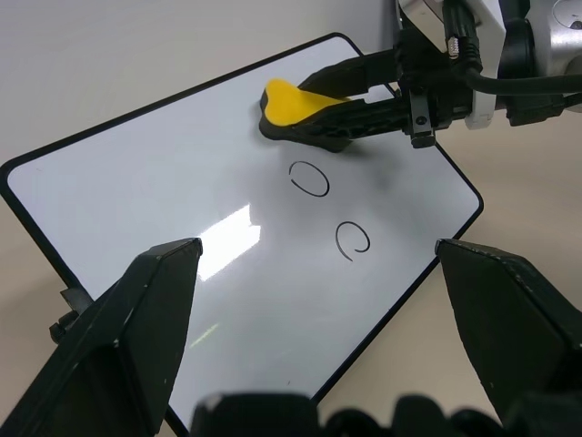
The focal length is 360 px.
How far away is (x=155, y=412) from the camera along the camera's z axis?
2.76 inches

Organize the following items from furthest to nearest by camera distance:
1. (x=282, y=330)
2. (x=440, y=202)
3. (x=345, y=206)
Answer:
1. (x=440, y=202)
2. (x=345, y=206)
3. (x=282, y=330)

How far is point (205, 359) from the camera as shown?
180mm

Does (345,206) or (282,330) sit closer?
(282,330)

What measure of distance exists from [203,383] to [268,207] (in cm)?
10.6

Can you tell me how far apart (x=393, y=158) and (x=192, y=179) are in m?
0.16

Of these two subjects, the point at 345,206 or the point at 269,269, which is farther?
the point at 345,206

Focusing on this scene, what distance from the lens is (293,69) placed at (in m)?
0.28

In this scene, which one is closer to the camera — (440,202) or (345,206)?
(345,206)

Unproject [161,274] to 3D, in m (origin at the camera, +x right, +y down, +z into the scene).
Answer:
(-0.027, 0.011, 0.074)

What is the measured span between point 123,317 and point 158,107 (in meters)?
0.19

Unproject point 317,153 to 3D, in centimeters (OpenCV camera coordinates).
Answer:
(1.9, -4.8, 25.6)

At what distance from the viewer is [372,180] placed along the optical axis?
266mm

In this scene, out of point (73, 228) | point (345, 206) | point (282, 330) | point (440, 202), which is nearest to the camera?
point (73, 228)

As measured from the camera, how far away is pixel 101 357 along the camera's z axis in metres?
0.06

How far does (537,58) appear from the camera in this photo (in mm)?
192

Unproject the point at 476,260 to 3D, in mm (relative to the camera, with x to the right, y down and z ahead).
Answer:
(44, 10, 85)

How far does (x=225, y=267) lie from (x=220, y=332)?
0.04 m

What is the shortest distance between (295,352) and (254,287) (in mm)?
42

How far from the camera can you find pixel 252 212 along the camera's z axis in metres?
0.22

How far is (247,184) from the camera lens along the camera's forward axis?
0.738 feet

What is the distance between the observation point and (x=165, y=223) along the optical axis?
196 millimetres

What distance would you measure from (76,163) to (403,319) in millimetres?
213
